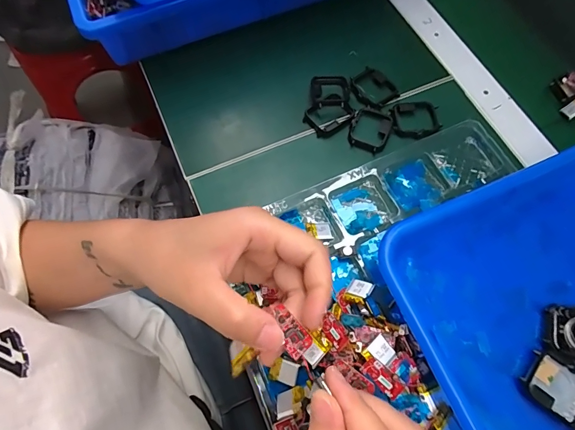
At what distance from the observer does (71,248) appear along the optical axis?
24.9 cm

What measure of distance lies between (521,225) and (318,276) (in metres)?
0.194

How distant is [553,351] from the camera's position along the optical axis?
0.254m

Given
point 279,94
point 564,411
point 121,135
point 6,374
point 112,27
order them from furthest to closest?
point 121,135, point 279,94, point 112,27, point 564,411, point 6,374

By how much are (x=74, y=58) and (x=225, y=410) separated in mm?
893

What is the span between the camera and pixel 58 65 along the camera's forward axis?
90.6 centimetres

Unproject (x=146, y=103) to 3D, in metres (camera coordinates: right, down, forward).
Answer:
(-0.512, -0.406, 1.330)

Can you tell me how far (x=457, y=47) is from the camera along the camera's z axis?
39.8cm

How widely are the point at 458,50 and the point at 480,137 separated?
11.6 centimetres

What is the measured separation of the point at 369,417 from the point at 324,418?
0.020m

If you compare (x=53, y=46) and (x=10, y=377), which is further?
(x=53, y=46)

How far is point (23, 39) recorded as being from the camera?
0.821 metres

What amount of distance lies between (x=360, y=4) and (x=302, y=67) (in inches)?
3.79

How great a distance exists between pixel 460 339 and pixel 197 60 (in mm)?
378

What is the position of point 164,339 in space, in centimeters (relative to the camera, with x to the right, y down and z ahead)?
(-13.5, 13.6, 40.2)

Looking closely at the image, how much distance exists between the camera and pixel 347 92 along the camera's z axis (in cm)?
35.9

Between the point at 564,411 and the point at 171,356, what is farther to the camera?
the point at 171,356

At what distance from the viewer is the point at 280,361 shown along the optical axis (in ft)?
0.869

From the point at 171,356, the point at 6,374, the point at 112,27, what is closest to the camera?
the point at 6,374

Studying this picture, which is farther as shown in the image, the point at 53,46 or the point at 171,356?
the point at 53,46

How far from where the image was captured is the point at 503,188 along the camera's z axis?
0.278 m

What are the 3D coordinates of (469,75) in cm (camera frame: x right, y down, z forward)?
(19.1, -14.6, 38.3)

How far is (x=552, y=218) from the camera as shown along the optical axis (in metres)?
0.294
